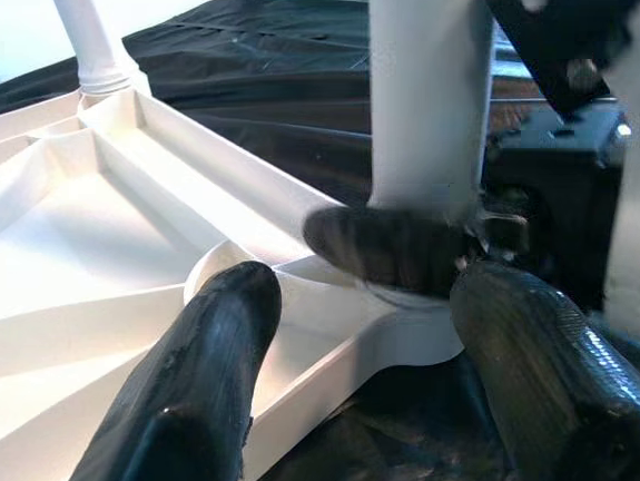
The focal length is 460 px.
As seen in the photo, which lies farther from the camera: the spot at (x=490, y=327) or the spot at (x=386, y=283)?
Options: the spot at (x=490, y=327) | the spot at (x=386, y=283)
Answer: the spot at (x=386, y=283)
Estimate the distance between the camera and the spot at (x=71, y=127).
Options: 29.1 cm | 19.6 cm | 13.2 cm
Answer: 29.1 cm
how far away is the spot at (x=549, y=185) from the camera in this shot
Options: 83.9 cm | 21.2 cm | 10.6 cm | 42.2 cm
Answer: 10.6 cm
